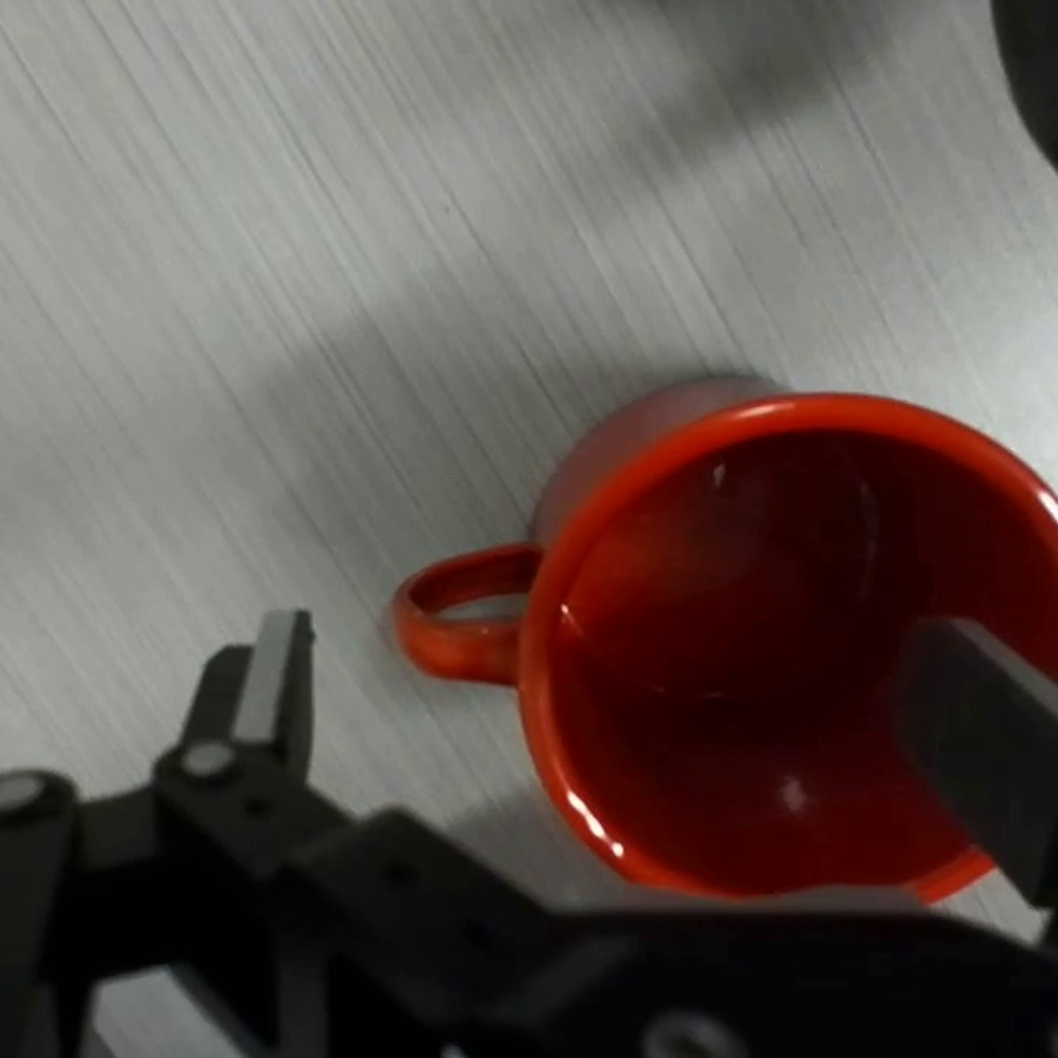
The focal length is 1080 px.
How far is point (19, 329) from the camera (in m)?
0.26
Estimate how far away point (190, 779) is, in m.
0.11
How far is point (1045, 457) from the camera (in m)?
0.24
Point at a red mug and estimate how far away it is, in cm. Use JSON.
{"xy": [767, 519], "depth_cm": 24.4}
